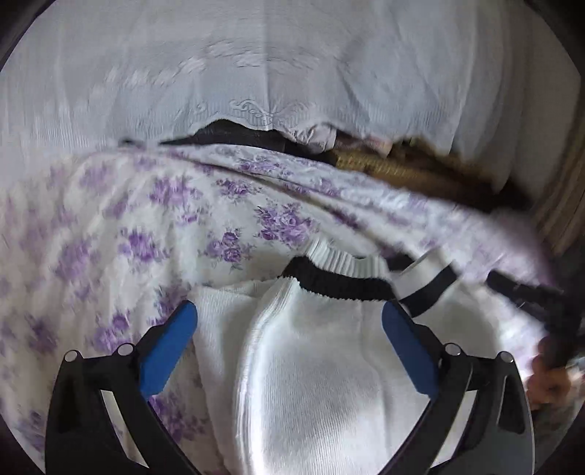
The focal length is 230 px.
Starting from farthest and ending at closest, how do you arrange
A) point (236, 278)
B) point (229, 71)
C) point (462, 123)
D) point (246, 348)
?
point (462, 123) → point (229, 71) → point (236, 278) → point (246, 348)

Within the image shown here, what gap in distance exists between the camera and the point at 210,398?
11.9cm

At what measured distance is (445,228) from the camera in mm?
302

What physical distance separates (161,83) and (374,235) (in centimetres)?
48.1

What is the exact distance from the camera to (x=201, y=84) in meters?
0.34

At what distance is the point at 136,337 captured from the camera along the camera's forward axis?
0.14 metres

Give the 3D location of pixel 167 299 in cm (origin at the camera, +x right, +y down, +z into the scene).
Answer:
(-11.2, 5.5, 17.8)

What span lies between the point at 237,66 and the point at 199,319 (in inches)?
17.24

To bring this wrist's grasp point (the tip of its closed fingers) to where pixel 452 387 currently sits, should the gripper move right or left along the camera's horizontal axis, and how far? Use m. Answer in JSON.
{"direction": "right", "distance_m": 0.053}

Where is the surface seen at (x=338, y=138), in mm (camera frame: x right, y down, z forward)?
(113, -231, 468)

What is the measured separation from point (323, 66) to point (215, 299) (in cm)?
44.7

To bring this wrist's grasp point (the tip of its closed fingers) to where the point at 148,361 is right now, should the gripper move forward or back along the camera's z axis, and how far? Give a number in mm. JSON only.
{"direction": "back", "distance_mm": 68}

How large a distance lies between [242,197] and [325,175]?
0.13m

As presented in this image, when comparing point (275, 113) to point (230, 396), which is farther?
point (275, 113)

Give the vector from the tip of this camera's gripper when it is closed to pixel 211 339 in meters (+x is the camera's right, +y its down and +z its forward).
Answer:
(-0.059, 0.042, 0.022)

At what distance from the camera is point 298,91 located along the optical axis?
38.0cm

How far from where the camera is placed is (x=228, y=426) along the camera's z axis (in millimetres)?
104

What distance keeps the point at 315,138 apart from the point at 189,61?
1.047 ft

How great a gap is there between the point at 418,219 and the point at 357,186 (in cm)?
10.9

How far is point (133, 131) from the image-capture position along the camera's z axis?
0.36 meters

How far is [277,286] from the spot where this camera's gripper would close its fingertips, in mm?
57

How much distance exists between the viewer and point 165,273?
0.19 metres

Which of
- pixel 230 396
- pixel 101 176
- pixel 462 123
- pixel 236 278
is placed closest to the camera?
pixel 230 396

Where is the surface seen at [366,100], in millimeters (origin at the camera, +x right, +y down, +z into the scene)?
(162, -289, 382)

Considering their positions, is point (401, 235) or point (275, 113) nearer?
point (401, 235)

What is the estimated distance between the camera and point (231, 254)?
237mm

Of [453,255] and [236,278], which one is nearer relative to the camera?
[236,278]
